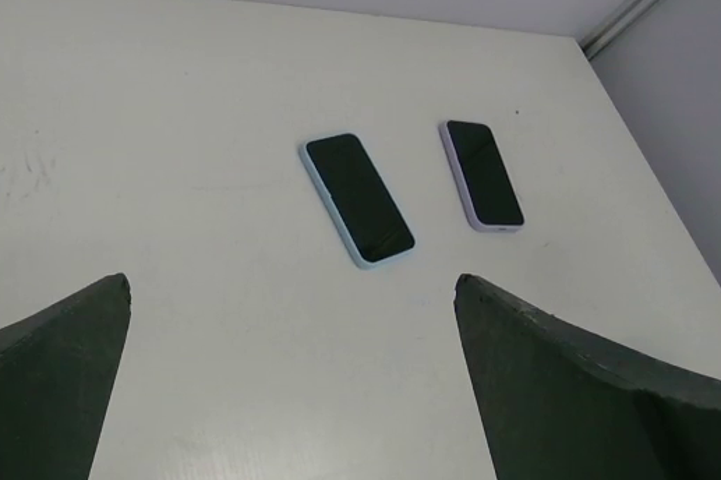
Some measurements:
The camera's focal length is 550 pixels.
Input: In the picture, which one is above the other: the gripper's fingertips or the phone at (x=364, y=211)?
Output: In the picture, the phone at (x=364, y=211) is above the gripper's fingertips.
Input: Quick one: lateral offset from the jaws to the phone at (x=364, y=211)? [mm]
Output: Maybe 70 mm right.
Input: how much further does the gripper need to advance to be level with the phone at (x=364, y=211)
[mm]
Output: Approx. 284 mm.
